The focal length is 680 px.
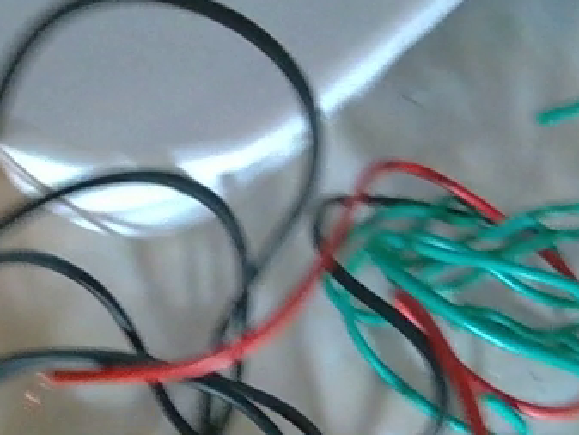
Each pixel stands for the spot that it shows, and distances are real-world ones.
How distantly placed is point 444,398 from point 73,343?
98 millimetres

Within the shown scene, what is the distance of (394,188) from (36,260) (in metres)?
0.108

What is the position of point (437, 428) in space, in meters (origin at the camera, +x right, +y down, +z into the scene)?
(0.039, 0.056, 0.182)

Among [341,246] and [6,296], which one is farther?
[341,246]

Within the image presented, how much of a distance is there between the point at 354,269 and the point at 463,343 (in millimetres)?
37

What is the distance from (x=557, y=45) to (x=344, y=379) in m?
0.149

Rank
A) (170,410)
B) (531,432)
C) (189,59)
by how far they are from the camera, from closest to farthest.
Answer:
(170,410)
(531,432)
(189,59)

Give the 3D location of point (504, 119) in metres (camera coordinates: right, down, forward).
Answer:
(0.071, -0.033, 0.234)

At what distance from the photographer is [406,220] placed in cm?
20.0

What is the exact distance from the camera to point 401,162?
215 mm

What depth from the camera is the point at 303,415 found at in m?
0.177

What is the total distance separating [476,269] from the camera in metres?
0.201

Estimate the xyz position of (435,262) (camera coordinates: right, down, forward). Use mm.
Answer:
(39, 12, 188)

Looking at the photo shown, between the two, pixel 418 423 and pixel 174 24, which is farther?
pixel 174 24

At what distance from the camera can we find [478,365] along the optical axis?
195 millimetres

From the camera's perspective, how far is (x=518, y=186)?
0.224m

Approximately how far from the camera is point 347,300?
19.0 centimetres

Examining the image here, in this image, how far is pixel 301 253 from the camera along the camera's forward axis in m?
0.197

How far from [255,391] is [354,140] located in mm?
89

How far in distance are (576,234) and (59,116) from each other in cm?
16.0

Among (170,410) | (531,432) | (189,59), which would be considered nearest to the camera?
(170,410)

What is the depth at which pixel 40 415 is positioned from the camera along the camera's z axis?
163mm
